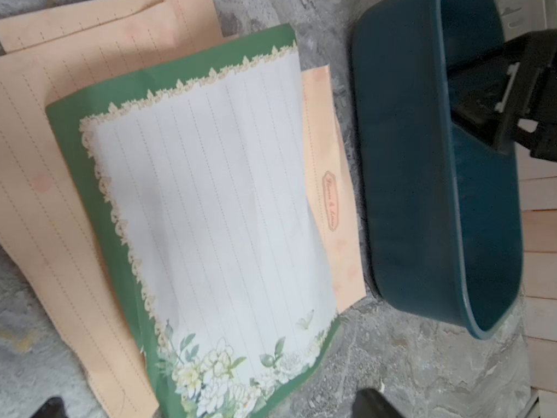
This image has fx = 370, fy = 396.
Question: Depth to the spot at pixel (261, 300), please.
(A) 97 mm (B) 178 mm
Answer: (B) 178 mm

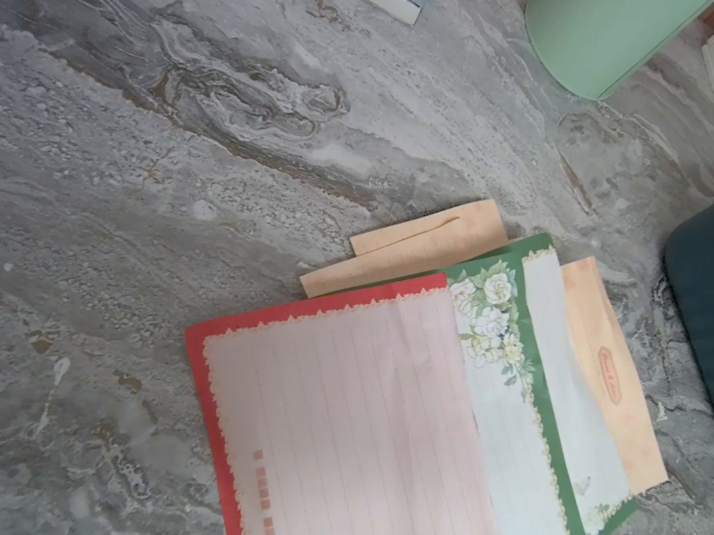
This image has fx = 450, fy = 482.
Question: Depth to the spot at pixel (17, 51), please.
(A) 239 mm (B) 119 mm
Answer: (A) 239 mm

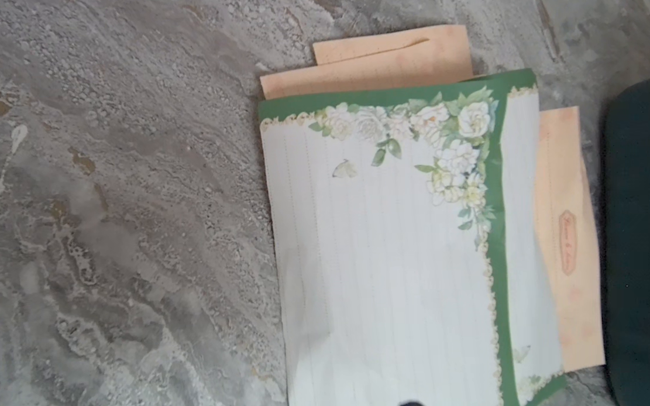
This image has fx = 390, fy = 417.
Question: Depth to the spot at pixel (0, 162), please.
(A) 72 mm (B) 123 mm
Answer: (B) 123 mm

